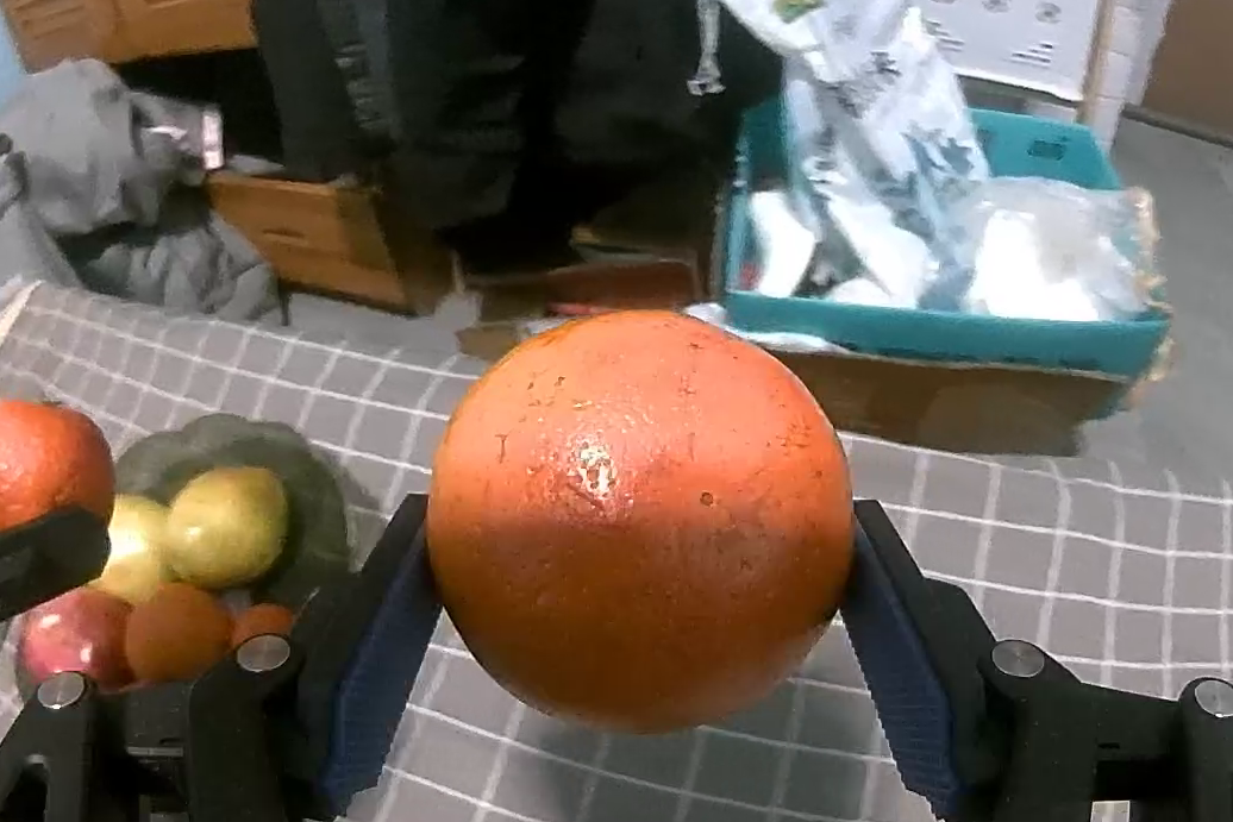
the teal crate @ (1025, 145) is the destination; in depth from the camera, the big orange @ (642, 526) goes farther
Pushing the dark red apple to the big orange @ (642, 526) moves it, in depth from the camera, closer
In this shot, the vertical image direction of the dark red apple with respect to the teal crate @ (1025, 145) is down.
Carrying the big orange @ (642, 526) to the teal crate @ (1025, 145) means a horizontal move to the right in the frame.
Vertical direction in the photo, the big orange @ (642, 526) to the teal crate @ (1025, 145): up.
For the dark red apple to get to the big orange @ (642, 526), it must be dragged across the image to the right.
